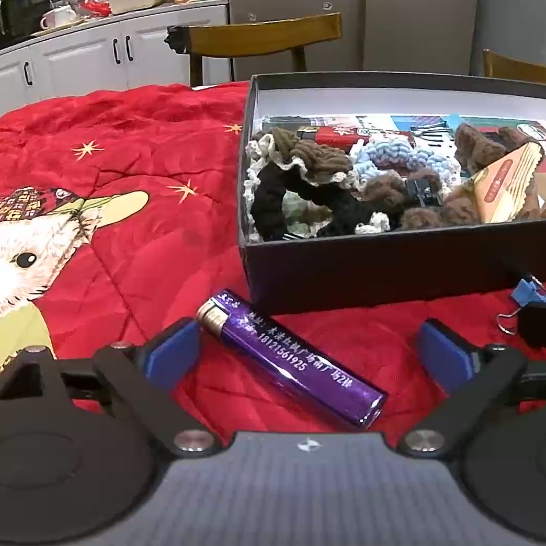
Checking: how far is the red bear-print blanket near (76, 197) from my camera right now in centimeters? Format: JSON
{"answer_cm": 24.4}
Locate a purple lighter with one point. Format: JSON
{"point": [290, 360]}
